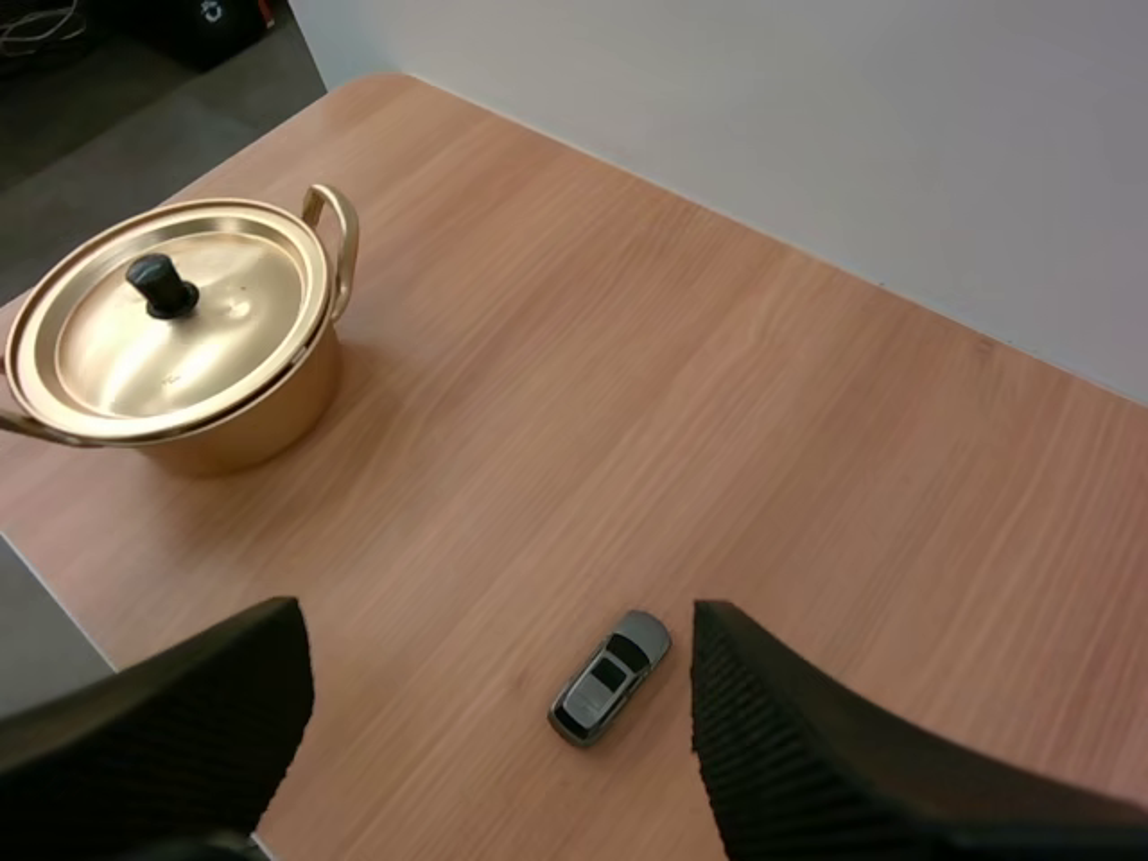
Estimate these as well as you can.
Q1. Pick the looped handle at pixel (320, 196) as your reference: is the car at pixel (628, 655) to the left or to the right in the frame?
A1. right

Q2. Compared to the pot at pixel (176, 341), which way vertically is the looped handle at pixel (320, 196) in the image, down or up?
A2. up

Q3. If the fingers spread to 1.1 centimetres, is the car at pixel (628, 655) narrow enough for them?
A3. no

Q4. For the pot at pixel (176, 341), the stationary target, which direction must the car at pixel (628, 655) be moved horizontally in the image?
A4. left

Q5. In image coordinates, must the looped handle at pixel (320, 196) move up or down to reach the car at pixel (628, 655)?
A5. down

